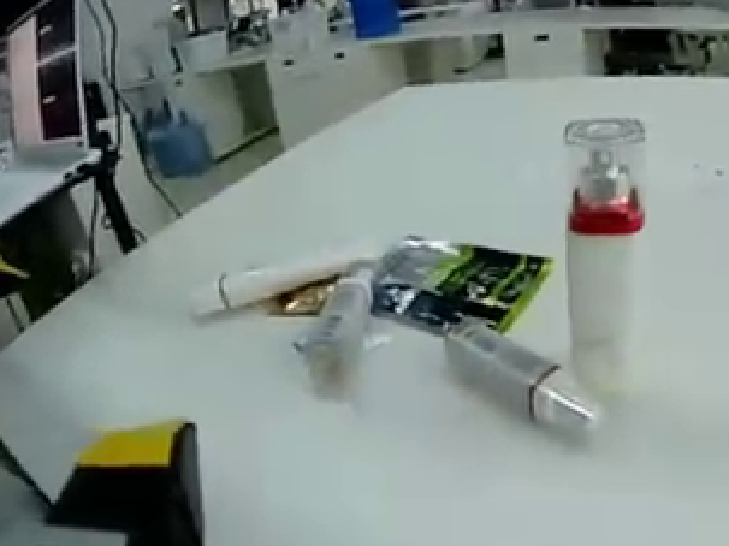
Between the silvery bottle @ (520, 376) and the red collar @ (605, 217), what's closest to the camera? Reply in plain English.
The nearer one is the red collar.
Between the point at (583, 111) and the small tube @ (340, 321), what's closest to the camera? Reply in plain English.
The nearer one is the small tube @ (340, 321).
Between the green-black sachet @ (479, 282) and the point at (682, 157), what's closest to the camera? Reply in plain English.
The nearer one is the green-black sachet @ (479, 282).
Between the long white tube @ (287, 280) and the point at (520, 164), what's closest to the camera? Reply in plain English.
The nearer one is the long white tube @ (287, 280).
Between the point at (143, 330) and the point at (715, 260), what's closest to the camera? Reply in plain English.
The nearer one is the point at (715, 260).
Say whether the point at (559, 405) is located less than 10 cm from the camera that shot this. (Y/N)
N
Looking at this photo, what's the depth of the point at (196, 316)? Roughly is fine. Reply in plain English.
Its depth is about 48 cm.
